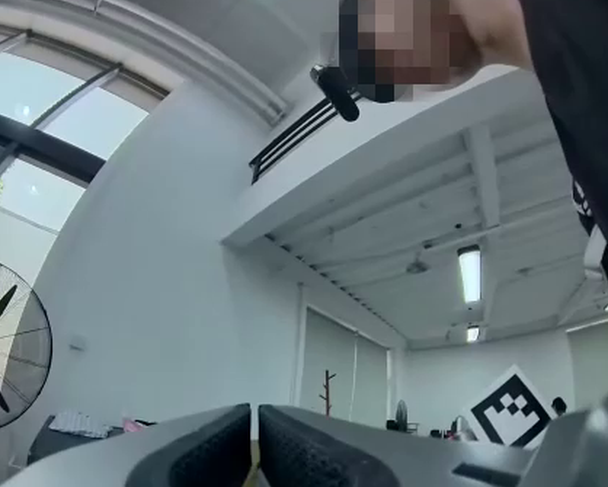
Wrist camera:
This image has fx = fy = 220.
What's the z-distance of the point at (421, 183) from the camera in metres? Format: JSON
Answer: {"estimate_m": 1.99}
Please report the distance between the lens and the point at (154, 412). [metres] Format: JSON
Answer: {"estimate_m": 1.06}
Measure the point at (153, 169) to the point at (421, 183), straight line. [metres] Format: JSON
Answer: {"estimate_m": 2.54}
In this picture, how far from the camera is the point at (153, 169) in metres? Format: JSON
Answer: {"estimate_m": 1.91}
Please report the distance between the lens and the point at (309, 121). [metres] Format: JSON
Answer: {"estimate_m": 2.70}
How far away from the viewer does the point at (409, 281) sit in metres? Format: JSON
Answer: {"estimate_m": 3.35}
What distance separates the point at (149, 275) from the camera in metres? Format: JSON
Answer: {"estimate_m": 1.49}
